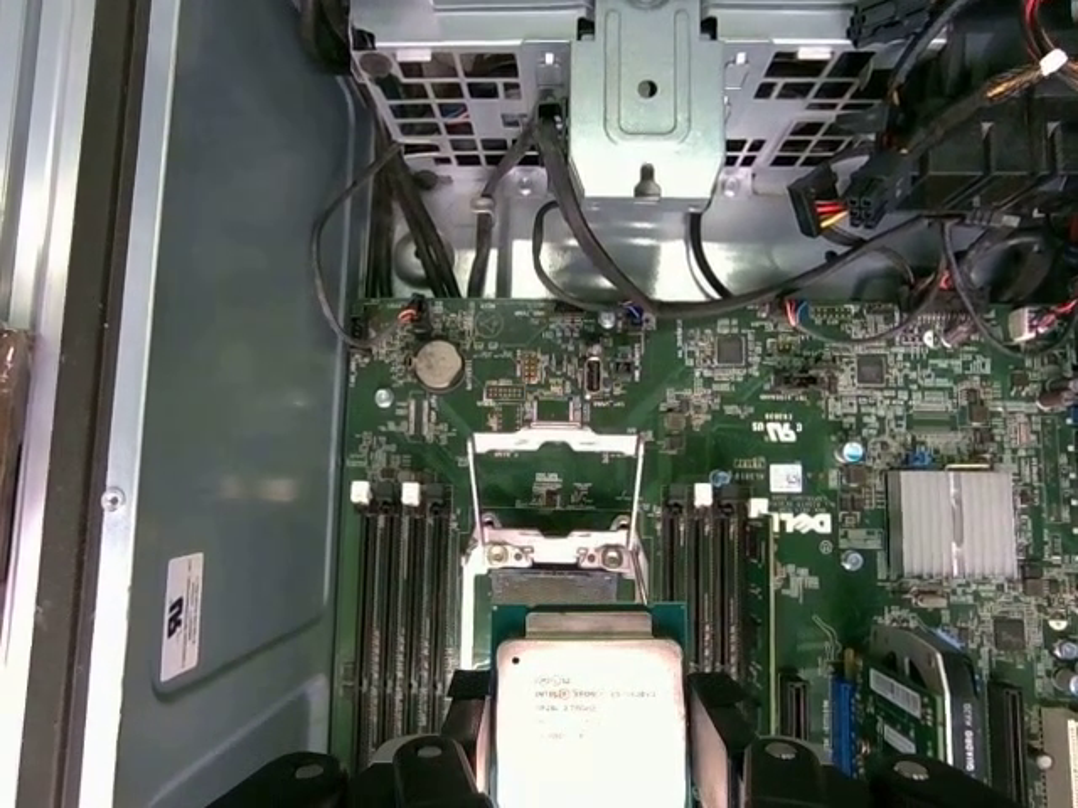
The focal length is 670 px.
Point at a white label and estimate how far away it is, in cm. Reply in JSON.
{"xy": [182, 615], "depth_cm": 17.0}
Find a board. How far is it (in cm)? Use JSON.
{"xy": [809, 423], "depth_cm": 27.6}
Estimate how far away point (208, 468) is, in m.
0.180
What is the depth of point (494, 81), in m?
0.236
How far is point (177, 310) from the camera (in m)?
0.161
